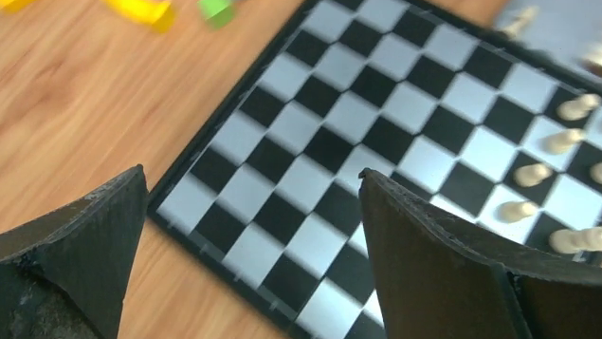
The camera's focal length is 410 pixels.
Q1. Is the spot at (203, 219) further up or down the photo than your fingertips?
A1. Down.

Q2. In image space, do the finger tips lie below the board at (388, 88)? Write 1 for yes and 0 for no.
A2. 1.

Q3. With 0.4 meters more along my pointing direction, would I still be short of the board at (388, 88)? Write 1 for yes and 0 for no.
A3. 0

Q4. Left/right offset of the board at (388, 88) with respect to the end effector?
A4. 0.116 meters to the right.

